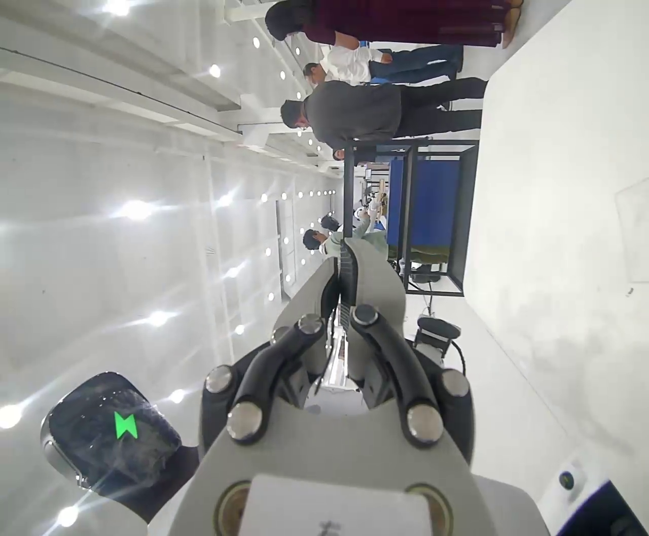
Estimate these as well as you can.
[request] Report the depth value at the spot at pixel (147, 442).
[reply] About 40.1 centimetres.
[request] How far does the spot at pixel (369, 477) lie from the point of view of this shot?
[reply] About 5.1 centimetres.
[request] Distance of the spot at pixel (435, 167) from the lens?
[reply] About 160.1 centimetres.
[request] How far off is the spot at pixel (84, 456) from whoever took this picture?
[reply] About 34.1 centimetres.
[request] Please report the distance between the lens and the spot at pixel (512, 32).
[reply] About 140.3 centimetres.
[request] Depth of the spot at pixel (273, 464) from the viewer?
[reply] About 5.4 centimetres.
